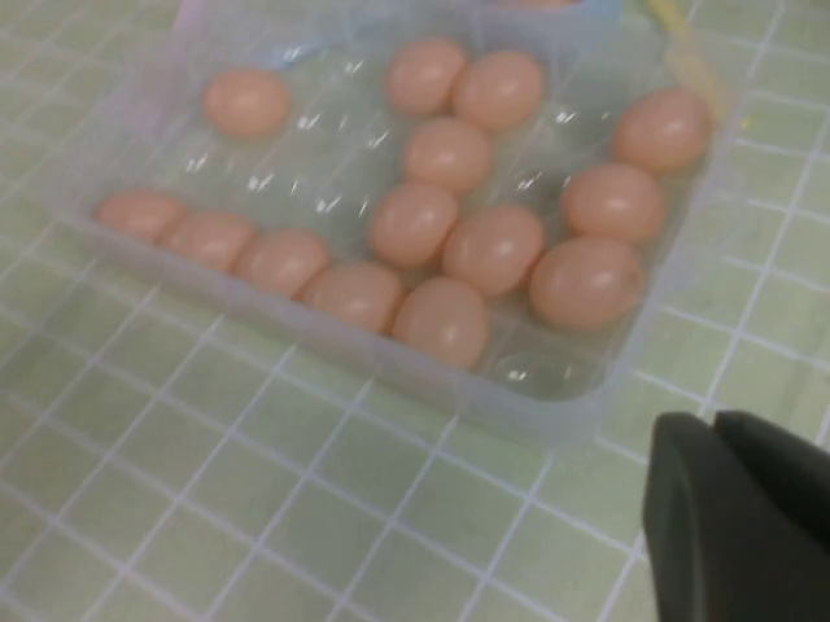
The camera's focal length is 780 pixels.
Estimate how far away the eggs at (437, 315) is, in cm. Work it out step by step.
Physical size ≈ 4.2 cm
Endpoints: (405, 300), (487, 339)
Apparent size = √((487 - 405)² + (339 - 300)²) = 91 px
Distance = focal length · physical size / apparent size = 780 · 4.2 / 91 = 36.0 cm
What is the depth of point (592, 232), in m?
0.38
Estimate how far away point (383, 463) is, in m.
0.36
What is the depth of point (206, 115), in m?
0.49
